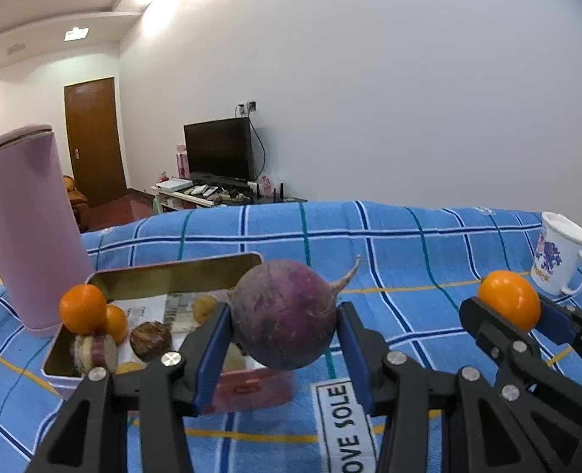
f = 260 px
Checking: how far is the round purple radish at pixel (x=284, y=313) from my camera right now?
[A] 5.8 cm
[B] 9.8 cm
B
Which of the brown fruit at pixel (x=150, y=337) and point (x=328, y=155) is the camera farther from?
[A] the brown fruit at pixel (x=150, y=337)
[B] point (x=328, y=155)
B
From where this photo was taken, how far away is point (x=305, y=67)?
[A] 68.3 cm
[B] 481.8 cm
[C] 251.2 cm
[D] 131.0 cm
D
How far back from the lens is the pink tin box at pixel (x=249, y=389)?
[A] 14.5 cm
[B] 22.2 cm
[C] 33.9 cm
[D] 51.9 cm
A
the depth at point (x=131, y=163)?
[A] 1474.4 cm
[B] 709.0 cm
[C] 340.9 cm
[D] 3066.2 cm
C
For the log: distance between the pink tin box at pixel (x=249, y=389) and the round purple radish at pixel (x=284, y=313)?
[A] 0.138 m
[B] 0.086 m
B
